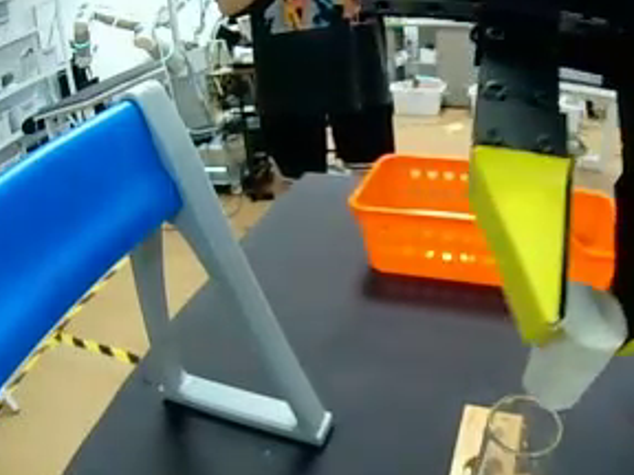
[INFO] nearer item, point (x=304, y=7) vs the pale stopper at pixel (x=571, y=361): pale stopper at pixel (x=571, y=361)
[INFO] camera proximity point (x=423, y=471) vs point (x=214, y=346): point (x=423, y=471)
[INFO] point (x=483, y=194) depth value (millimeters): 92
